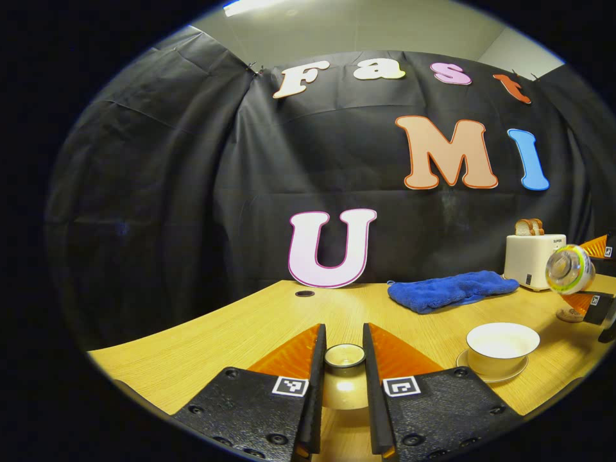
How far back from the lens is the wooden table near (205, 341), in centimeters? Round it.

The depth is 26 cm.

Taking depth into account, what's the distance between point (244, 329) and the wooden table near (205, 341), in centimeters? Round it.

Around 9 cm.

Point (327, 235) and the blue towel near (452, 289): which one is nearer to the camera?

It looks like the blue towel near (452, 289) is nearer.

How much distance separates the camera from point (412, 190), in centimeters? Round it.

Point (412, 190) sits about 65 cm away.

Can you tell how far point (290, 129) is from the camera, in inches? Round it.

Estimated at 34 in.

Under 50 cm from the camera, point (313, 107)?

No.

